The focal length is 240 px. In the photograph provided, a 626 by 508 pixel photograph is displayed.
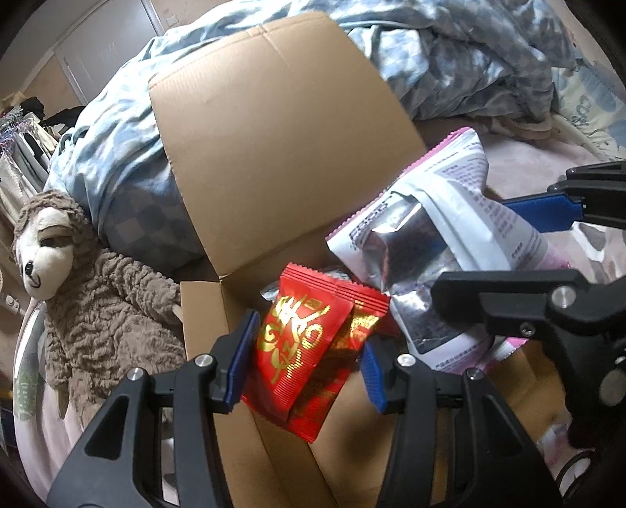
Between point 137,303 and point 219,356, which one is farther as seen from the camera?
point 137,303

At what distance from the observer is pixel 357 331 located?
93 millimetres

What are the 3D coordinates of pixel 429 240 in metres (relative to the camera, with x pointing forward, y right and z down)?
(0.077, 0.044, -0.003)

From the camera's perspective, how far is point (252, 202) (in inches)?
7.67

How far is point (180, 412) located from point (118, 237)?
228 millimetres

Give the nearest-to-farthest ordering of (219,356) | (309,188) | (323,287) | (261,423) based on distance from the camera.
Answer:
1. (219,356)
2. (323,287)
3. (261,423)
4. (309,188)

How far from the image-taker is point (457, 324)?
0.245 ft

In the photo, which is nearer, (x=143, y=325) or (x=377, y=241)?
(x=377, y=241)

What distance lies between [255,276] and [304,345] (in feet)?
0.431

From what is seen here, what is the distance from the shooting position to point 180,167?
0.188 m

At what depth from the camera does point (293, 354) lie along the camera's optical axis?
89mm

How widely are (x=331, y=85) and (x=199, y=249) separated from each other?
23.0 centimetres

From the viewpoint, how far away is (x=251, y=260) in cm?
20.0

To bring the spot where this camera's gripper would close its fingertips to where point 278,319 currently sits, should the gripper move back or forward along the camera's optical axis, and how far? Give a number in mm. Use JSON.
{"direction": "back", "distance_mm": 31}

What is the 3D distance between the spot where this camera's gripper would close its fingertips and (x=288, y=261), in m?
0.087

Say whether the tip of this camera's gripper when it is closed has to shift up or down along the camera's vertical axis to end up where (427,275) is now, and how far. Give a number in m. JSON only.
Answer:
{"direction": "up", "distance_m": 0.025}

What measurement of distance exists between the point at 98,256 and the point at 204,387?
0.222 metres

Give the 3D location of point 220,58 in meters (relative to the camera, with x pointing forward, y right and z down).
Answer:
(0.180, -0.090, -0.201)

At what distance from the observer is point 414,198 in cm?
8.1

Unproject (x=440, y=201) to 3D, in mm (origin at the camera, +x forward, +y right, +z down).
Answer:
(70, 45, -16)

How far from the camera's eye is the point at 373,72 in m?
0.190

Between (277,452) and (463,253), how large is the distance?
163 millimetres

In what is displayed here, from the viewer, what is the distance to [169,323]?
0.191m

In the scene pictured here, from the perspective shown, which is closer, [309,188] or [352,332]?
[352,332]

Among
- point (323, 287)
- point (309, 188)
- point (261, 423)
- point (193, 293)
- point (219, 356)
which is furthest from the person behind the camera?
point (309, 188)

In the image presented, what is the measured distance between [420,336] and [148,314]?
225 mm

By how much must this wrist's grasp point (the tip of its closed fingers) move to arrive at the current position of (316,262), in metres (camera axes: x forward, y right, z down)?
(0.095, 0.010, -0.023)
